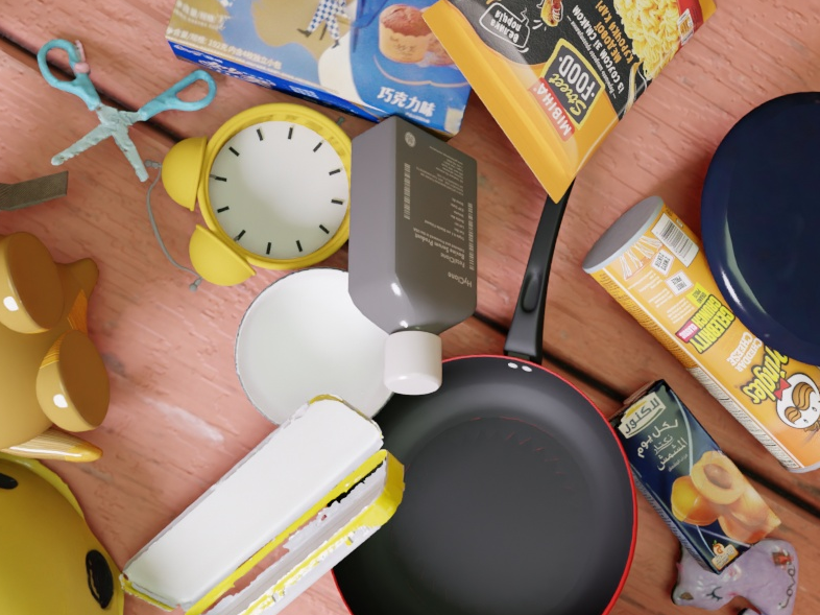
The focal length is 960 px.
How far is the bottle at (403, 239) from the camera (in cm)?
63.1
